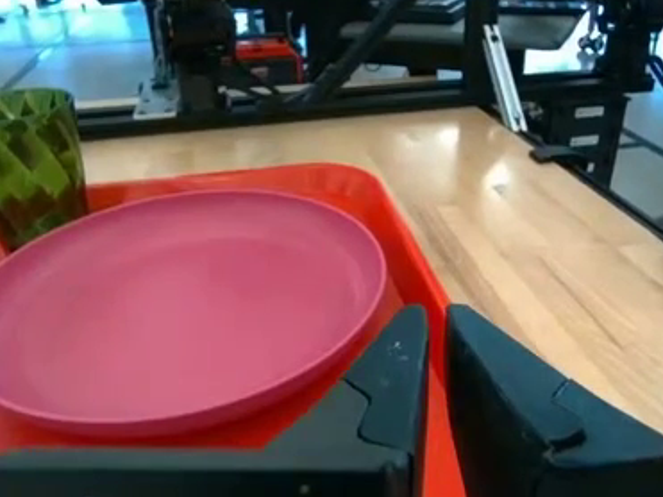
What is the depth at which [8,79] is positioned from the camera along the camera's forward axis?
3935 millimetres

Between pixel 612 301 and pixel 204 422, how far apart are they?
0.274 m

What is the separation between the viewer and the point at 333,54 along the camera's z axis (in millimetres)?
946

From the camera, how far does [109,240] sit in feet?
1.438

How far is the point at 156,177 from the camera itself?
23.43 inches

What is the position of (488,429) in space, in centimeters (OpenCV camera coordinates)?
(2.1, 2.4, 7.6)

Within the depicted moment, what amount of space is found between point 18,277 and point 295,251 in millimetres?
181

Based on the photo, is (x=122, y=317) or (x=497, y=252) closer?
(x=122, y=317)

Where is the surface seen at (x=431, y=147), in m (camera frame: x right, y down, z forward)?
(0.113, -0.114, 0.643)

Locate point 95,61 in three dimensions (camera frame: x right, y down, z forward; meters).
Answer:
(-1.689, -1.348, 4.292)

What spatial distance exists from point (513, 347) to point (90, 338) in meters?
0.327

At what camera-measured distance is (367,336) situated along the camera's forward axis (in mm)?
351

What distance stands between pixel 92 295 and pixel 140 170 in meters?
0.249

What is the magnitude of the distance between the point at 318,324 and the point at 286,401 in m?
0.055

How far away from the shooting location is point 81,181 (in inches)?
18.56

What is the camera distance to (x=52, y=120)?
1.417 feet

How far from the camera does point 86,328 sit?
36.9cm

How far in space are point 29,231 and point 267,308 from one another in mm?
207

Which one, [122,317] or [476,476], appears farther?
[122,317]

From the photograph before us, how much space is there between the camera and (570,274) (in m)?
0.409

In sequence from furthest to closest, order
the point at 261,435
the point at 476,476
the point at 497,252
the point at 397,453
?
1. the point at 497,252
2. the point at 261,435
3. the point at 476,476
4. the point at 397,453

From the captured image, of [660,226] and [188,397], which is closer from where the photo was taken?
[188,397]

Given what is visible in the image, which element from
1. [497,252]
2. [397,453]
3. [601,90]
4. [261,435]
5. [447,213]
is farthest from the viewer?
[601,90]
